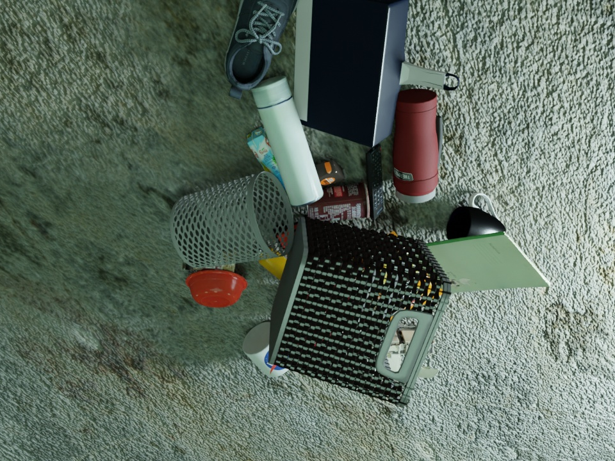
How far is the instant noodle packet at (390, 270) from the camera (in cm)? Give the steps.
Opposite edges: (352, 240), (445, 293)
Real size across the view ≈ 23.5 cm
Size in the image = √((445 - 352)² + (293 - 240)²) = 107 px
Focal length ≈ 590 px
Depth = focal length × real size / size in the image = 590 × 23.5 / 107 = 129.6 cm
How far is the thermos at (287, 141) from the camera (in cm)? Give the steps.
Opposite edges: (266, 79), (308, 204)
Real size across the view ≈ 23.6 cm
Size in the image = √((308 - 266)² + (204 - 79)²) = 132 px
Depth = focal length × real size / size in the image = 590 × 23.6 / 132 = 105.5 cm
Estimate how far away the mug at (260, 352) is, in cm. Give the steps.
Opposite edges: (256, 324), (276, 377)
Real size across the view ≈ 12.9 cm
Size in the image = √((276 - 256)² + (377 - 324)²) = 57 px
Depth = focal length × real size / size in the image = 590 × 12.9 / 57 = 133.5 cm
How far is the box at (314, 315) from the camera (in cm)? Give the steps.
Opposite edges: (287, 317), (356, 317)
Real size across the view ≈ 15.1 cm
Size in the image = 356 - 287 = 69 px
Depth = focal length × real size / size in the image = 590 × 15.1 / 69 = 129.1 cm
